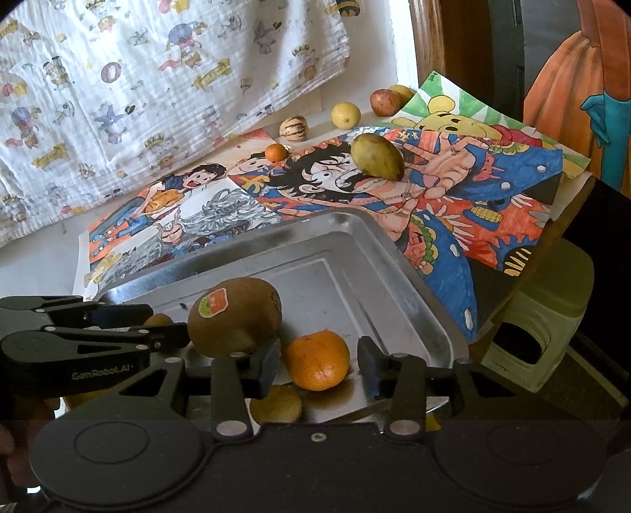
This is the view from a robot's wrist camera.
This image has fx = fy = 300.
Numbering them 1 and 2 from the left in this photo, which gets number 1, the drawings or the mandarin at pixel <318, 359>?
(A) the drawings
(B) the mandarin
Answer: B
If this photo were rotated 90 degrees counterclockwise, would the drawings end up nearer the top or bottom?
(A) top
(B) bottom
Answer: A
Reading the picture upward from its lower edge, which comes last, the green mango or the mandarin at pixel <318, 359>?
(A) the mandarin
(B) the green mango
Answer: B
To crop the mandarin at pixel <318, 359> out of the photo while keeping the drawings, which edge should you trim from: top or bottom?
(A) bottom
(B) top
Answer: A
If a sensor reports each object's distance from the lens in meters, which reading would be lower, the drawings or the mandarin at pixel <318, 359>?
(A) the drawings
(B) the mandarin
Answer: B
